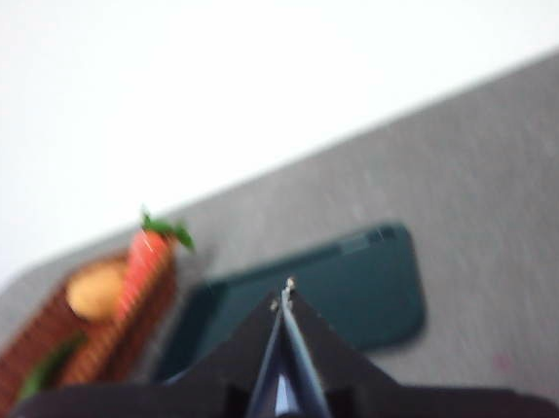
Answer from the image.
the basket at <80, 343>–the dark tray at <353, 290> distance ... 35 centimetres
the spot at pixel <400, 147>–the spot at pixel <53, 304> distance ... 51 centimetres
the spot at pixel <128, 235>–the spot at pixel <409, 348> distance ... 66 centimetres
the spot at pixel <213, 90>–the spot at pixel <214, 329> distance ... 43 centimetres
